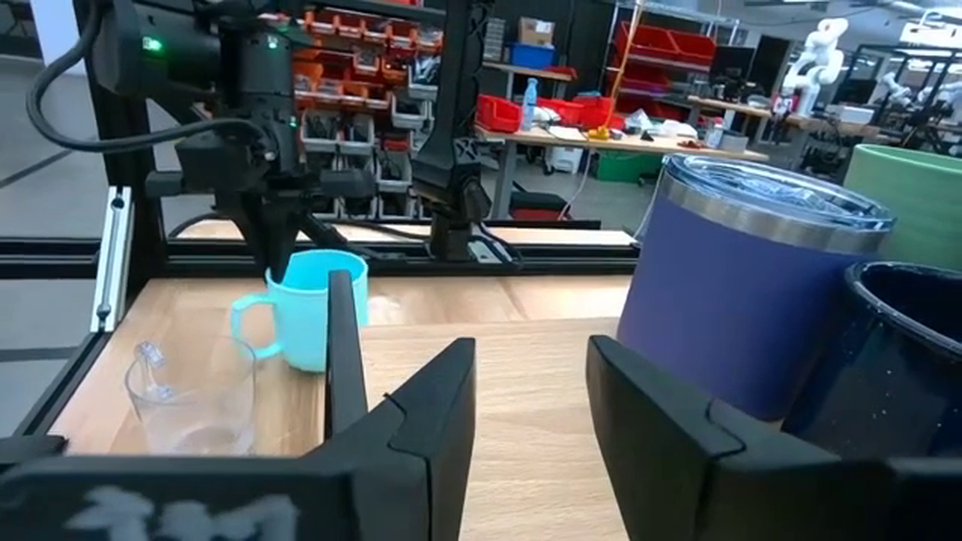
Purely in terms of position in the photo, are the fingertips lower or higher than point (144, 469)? Higher.
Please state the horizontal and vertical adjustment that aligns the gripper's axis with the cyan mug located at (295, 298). 6.7 inches to the left; 4.4 inches down.
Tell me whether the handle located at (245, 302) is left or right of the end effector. Left.
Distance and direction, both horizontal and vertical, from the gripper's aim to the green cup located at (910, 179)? 8.0 inches to the right; 0.6 inches up.
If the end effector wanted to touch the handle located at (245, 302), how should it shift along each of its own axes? 8.4 inches to the left; 4.5 inches down; 11.1 inches forward.
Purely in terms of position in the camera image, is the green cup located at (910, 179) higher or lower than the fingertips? Higher.
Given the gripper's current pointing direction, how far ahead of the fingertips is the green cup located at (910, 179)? 5.8 inches.
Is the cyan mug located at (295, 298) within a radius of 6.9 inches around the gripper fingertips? Nope.
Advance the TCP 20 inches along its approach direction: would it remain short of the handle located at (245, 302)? Nope.
